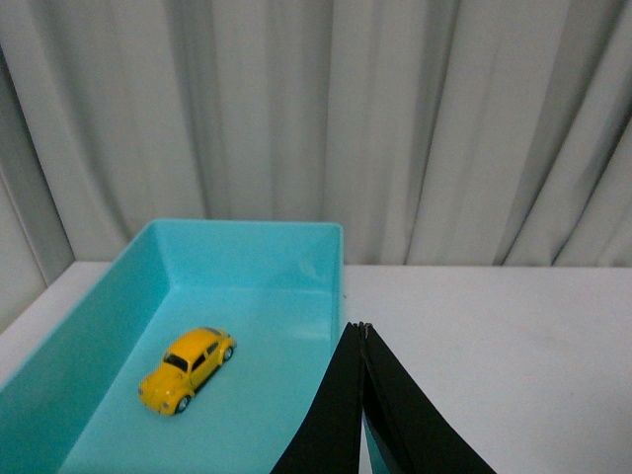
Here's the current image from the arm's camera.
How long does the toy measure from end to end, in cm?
9.7 cm
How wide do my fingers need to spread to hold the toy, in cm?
4.8 cm
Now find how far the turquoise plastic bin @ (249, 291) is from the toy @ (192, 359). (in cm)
16.3 cm
